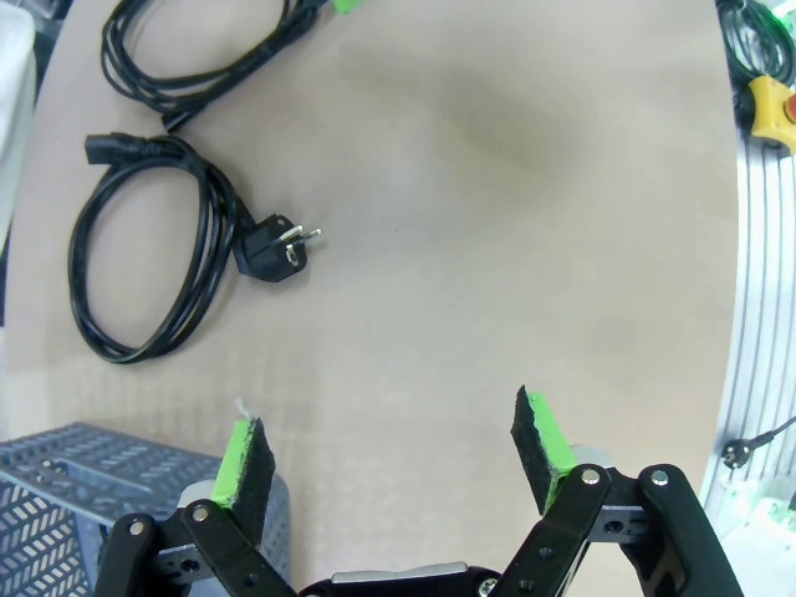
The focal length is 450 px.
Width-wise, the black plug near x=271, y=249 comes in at 4.3cm.
